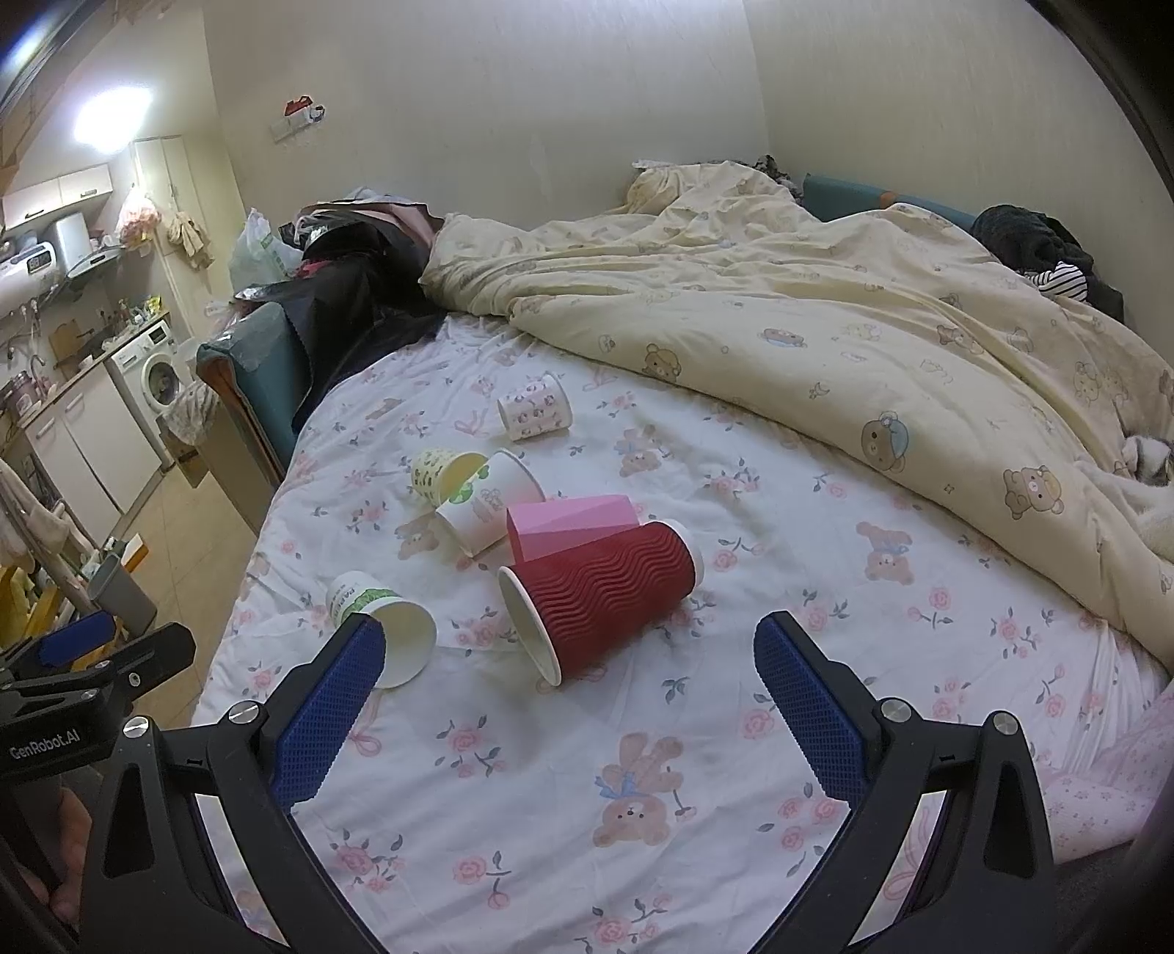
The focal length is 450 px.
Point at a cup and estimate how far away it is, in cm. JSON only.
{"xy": [577, 604], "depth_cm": 26.5}
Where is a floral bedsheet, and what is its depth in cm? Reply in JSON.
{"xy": [646, 803], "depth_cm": 21.6}
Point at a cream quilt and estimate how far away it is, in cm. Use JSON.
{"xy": [882, 336], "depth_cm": 44.4}
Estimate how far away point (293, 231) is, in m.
1.084
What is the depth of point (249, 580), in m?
0.388
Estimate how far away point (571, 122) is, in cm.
121.5
